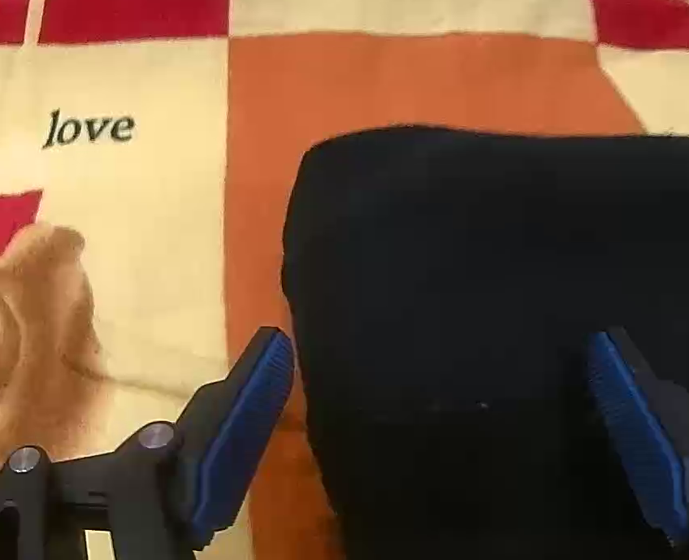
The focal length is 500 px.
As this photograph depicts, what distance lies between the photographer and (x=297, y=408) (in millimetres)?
162

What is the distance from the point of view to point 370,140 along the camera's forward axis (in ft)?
0.49

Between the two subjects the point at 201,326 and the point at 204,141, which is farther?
the point at 204,141

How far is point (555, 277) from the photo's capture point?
0.416ft

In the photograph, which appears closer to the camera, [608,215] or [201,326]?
[608,215]

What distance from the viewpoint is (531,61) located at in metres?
0.27

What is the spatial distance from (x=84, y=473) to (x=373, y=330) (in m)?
0.07

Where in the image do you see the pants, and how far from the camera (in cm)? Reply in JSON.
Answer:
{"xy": [547, 321], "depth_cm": 12.1}

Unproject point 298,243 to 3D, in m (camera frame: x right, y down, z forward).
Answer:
(-0.013, -0.010, 0.143)

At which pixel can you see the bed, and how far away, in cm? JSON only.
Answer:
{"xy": [59, 93], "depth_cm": 23.2}

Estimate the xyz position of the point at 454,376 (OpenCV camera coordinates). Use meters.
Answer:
(0.025, 0.023, 0.115)

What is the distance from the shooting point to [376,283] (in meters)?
0.13

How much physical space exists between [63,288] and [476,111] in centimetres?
21.8

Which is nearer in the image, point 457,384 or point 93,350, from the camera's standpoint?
point 457,384

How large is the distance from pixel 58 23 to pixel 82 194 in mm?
117

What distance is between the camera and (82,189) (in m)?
0.21

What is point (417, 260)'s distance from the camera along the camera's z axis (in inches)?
5.02

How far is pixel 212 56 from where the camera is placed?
0.24m

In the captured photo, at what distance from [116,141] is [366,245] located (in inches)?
6.44
